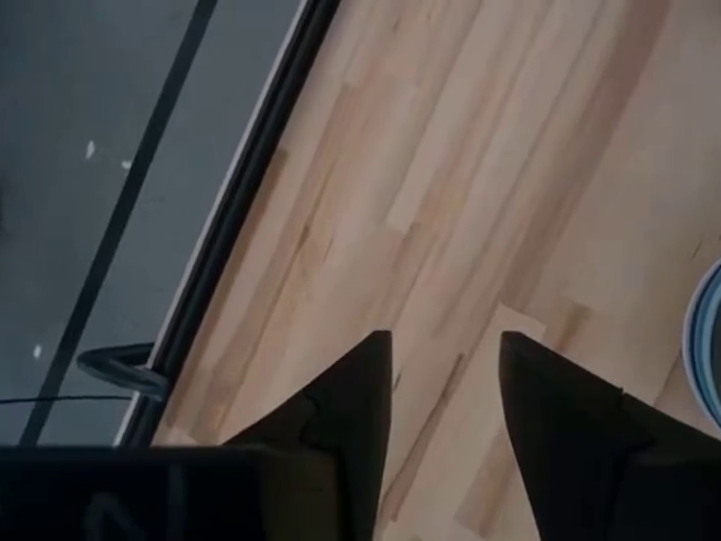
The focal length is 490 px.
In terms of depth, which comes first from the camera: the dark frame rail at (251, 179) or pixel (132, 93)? The dark frame rail at (251, 179)
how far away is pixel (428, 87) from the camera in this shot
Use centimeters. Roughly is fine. 43cm
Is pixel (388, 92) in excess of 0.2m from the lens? Yes
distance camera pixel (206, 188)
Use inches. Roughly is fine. 58in
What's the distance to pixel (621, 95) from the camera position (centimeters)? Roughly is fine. 37cm
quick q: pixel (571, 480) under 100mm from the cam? Yes
